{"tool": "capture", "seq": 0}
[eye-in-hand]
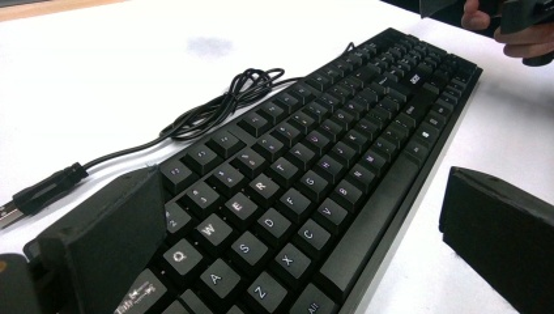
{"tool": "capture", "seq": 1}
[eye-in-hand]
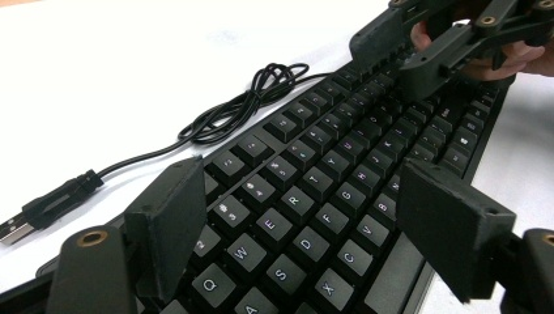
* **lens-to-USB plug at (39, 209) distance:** 5.3 inches
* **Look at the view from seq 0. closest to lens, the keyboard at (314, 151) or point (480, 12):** the keyboard at (314, 151)
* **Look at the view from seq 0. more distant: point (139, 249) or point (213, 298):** point (213, 298)
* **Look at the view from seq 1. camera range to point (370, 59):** 8.1 inches
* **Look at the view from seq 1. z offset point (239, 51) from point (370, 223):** 5.1 inches
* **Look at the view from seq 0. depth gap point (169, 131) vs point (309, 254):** 2.1 inches
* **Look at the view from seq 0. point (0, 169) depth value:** 6.6 inches
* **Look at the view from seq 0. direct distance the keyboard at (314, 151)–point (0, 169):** 7.5 inches
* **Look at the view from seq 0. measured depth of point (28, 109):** 8.1 inches
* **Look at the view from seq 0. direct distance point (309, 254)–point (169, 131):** 4.9 inches
